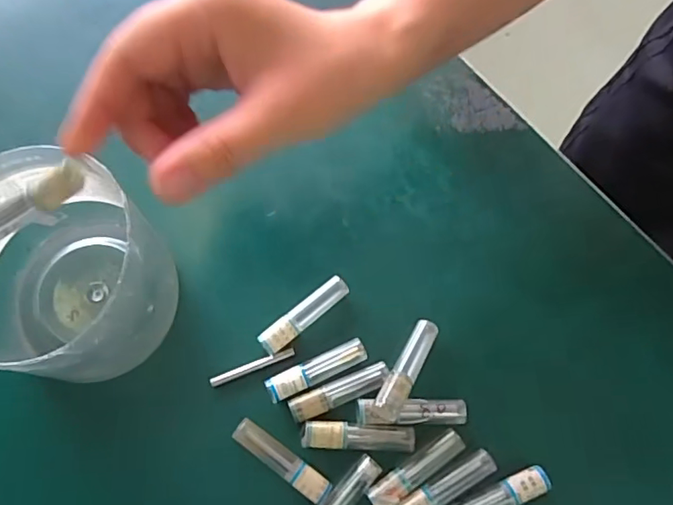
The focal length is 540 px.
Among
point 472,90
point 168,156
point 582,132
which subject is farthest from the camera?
point 582,132

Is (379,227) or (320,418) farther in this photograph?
(379,227)

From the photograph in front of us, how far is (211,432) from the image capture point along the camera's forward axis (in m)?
0.34

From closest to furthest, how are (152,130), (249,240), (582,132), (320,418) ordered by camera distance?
(152,130) → (320,418) → (249,240) → (582,132)

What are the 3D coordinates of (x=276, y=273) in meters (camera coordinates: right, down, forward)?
(-0.037, 0.013, 0.319)

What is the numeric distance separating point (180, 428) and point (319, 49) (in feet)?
0.85

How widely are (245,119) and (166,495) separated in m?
0.26

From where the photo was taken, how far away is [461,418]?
0.29 m

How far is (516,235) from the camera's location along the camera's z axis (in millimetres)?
336

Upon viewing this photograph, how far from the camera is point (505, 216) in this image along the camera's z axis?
13.17 inches

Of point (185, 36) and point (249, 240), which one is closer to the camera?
point (185, 36)

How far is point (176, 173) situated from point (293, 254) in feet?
0.47

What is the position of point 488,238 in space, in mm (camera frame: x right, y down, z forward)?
(91, -8, 335)

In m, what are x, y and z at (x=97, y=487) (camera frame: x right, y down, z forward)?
(-0.154, 0.151, 0.332)

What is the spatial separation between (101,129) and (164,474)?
0.23 meters

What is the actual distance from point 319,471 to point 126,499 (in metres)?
0.14

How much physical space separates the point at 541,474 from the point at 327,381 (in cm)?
11.9

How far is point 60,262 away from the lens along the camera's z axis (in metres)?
0.30

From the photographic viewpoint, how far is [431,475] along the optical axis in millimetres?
282

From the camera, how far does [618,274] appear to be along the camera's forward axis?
339mm

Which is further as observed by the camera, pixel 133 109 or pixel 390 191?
pixel 390 191

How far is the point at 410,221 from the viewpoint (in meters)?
0.33

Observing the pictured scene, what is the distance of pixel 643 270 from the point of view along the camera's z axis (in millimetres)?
338
